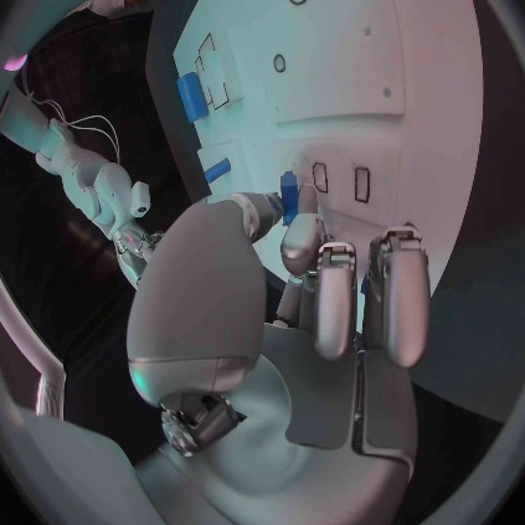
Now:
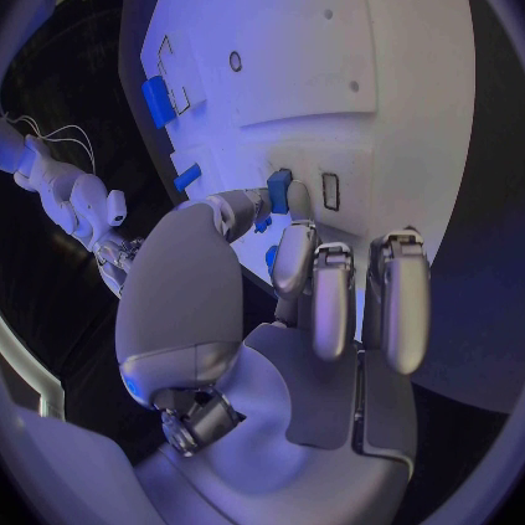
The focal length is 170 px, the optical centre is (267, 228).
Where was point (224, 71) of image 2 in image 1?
[266, 71]
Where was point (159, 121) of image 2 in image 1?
[192, 115]
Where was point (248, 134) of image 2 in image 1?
[285, 131]
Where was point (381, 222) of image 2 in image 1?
[406, 215]
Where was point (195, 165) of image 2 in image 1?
[225, 160]
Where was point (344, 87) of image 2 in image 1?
[378, 93]
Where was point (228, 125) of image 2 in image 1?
[265, 123]
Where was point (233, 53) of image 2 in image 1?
[278, 56]
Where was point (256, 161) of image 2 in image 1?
[291, 157]
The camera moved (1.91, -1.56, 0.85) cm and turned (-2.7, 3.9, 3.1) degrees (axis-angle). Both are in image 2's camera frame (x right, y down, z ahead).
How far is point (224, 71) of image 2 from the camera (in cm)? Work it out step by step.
In image 1: (266, 71)
Lens distortion: too large to triangulate
Depth ≈ 10.9 cm
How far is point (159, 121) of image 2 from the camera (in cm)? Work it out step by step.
In image 1: (192, 115)
Lens distortion: too large to triangulate
Depth ≈ 18.4 cm
